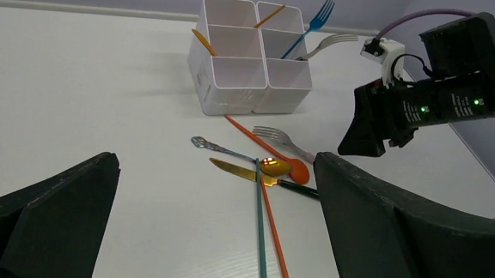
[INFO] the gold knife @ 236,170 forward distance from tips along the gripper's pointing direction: 18.3 cm.
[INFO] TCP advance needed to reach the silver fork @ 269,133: 26.8 cm.
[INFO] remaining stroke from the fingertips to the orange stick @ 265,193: 15.0 cm.
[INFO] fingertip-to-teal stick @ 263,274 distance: 33.0 cm.
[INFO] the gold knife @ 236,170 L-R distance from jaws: Right 1.9 cm.
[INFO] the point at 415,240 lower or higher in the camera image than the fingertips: Lower.
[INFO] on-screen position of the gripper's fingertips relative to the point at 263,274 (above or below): Above.
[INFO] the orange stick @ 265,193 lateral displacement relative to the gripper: Right 6.1 cm.
